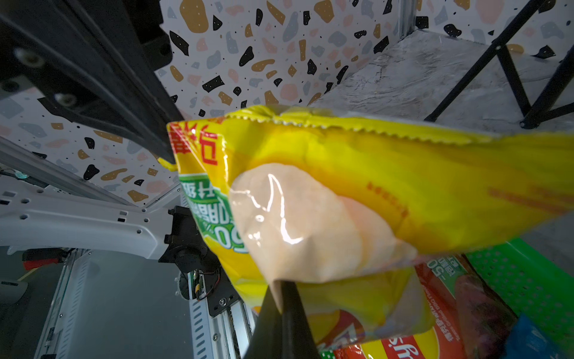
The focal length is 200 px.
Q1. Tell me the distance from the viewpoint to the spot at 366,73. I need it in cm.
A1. ~57.8 cm.

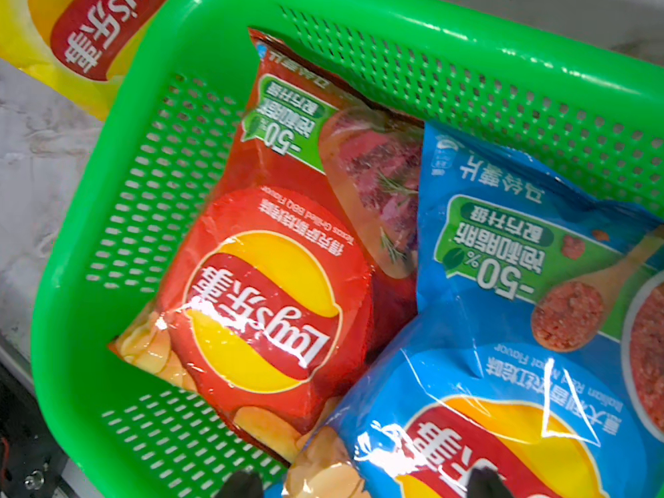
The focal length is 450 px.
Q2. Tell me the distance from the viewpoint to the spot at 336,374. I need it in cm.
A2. ~22.8 cm.

